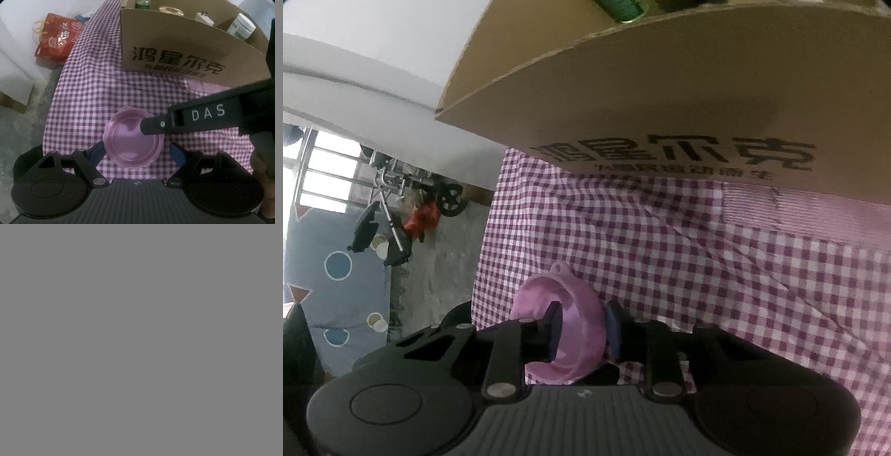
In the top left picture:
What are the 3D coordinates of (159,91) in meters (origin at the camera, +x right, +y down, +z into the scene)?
(0.033, -0.032, 0.183)

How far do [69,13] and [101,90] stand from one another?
104.5 centimetres

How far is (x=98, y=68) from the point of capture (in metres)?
0.188

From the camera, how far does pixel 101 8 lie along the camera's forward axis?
0.254 m

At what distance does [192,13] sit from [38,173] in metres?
0.397

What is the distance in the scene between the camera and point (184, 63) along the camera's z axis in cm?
16.0

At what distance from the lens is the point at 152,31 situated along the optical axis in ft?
0.376

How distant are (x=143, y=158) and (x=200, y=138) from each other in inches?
3.67

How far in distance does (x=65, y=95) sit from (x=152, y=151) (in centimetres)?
14.8

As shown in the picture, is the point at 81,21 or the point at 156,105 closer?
the point at 156,105

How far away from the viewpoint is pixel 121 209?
0.043 metres

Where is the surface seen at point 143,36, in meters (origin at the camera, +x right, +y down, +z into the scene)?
(0.007, -0.084, 0.122)

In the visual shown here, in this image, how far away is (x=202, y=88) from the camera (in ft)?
0.628

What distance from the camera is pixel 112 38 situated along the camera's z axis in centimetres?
21.4

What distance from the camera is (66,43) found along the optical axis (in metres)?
0.495

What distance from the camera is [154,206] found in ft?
0.147

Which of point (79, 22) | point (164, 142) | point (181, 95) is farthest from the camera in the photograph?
point (79, 22)

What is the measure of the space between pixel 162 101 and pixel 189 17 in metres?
0.263

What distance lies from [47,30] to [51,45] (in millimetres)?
101

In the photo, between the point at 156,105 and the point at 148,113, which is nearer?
the point at 148,113

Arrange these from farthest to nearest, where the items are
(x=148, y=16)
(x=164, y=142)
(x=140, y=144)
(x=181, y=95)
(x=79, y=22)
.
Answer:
(x=79, y=22) → (x=181, y=95) → (x=164, y=142) → (x=140, y=144) → (x=148, y=16)

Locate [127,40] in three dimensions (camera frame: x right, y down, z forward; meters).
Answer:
(-0.011, -0.083, 0.130)

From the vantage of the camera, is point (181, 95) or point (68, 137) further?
point (181, 95)
